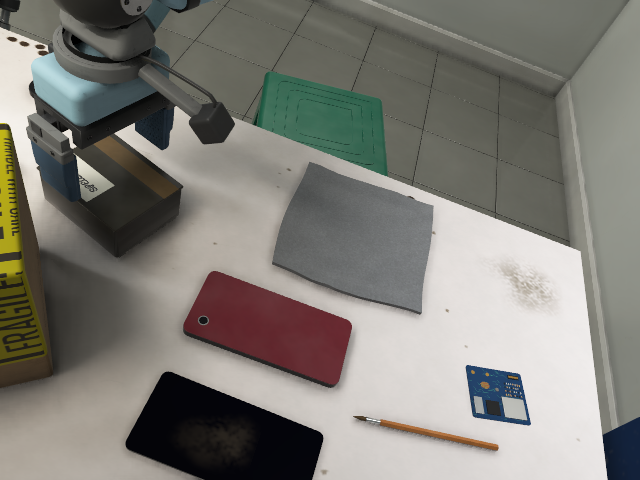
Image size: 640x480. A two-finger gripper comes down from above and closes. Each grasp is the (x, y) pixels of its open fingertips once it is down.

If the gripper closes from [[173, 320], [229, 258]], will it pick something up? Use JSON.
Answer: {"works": false, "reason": "slips"}

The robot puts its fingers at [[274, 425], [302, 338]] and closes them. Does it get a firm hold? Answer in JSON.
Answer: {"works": false, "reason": "finger_hits_object"}

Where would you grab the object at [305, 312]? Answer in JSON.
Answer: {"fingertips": [[255, 369], [284, 291]]}

